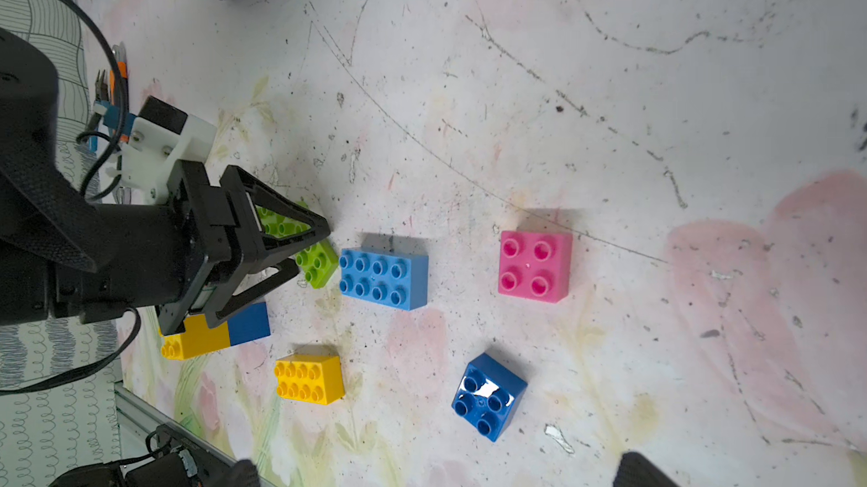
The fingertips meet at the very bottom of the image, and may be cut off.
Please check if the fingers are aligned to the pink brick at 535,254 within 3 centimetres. no
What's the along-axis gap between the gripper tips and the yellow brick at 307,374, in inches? About 6.8 inches.
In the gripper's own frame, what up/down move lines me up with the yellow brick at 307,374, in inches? Go 4.8 inches down.
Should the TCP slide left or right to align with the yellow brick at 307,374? Left for the yellow brick at 307,374.
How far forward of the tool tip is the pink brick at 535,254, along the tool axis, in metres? That'd be 0.104 metres.
